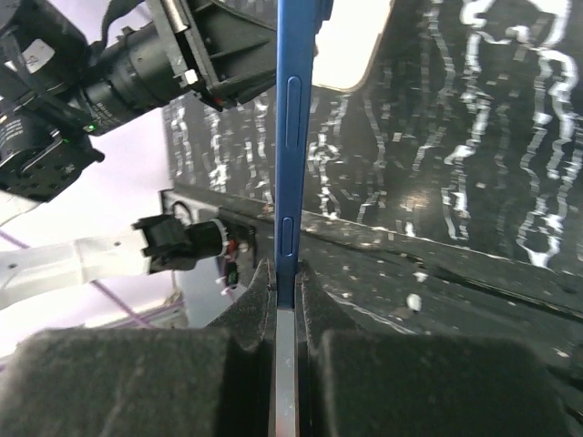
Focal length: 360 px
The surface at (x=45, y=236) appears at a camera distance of 72 cm.
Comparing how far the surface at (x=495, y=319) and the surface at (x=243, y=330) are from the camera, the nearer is the surface at (x=243, y=330).
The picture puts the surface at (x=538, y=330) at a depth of 26 cm.
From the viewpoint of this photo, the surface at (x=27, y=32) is 23 cm away.
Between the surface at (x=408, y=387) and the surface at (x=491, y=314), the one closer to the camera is the surface at (x=408, y=387).
